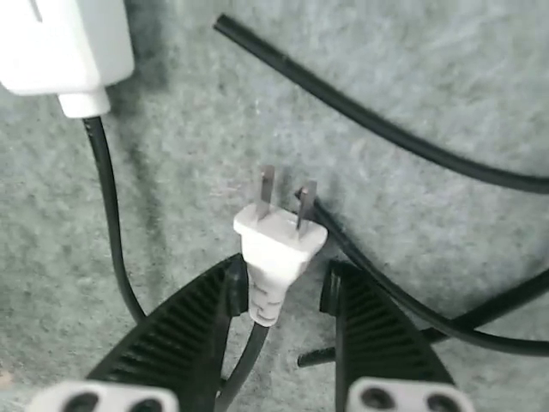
[request] Estimate how far from the lens the white two-prong plug at <279, 241> is.
A. 19.8cm B. 10.5cm C. 37.3cm
[reply] B
[request] Estimate how far from the lens the white outlet socket at <60, 44> is.
A. 8.3cm B. 4.8cm
[reply] A
[request] Estimate how far from the lens point <63, 305> is.
A. 10.1cm B. 15.9cm C. 25.2cm
[reply] B
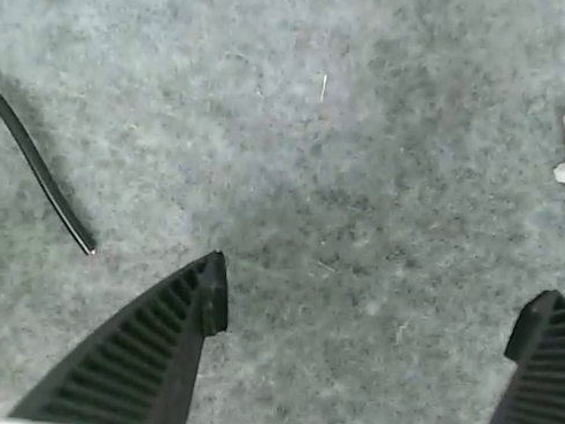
[request] Estimate how far from the lens point <299, 55> is.
A. 31.0cm B. 3.3cm C. 7.0cm D. 14.8cm
[reply] D
[request] Estimate how far from the lens point <474, 197> is.
A. 26.8cm B. 9.0cm C. 5.2cm D. 15.5cm
[reply] D
[request] Estimate how far from the lens point <360, 237> is.
A. 26.3cm B. 8.6cm C. 46.0cm D. 15.1cm
[reply] D
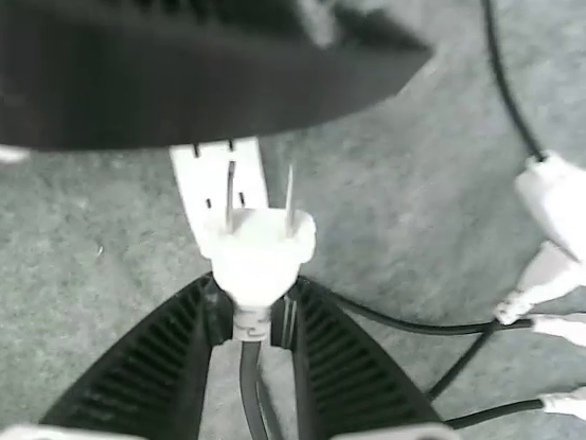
[request] Estimate how far from the lens the white two-prong plug at <255, 247> is.
A. 107.1cm B. 11.1cm C. 23.6cm D. 50.3cm
[reply] B
[request] Estimate how far from the lens the grey desk at <43, 256> is.
A. 19.2cm B. 8.9cm
[reply] A
[request] Estimate how far from the lens the white outlet socket at <214, 175> is.
A. 10.7cm B. 16.7cm
[reply] B
